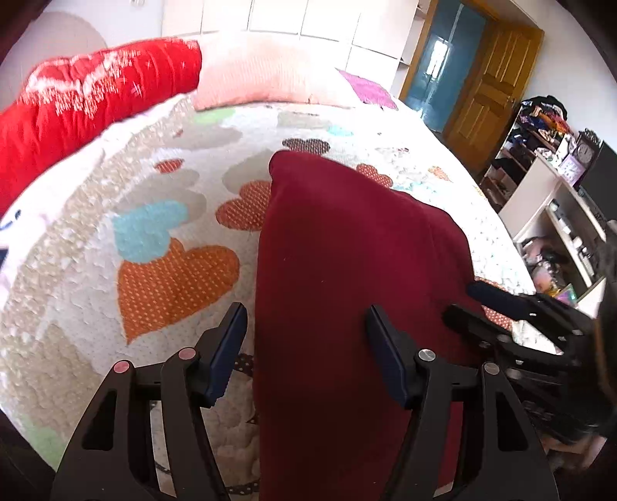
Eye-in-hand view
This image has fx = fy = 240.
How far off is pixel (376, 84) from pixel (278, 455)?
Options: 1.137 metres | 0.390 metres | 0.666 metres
1.137 metres
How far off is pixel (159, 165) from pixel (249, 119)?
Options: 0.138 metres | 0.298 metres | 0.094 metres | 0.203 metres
0.203 metres
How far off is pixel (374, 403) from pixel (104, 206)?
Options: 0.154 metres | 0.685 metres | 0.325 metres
0.325 metres
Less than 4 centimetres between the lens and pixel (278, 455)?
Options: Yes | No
No
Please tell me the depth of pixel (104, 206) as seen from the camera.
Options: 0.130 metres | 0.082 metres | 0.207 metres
0.207 metres
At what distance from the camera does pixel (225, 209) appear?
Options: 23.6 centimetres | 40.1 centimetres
23.6 centimetres
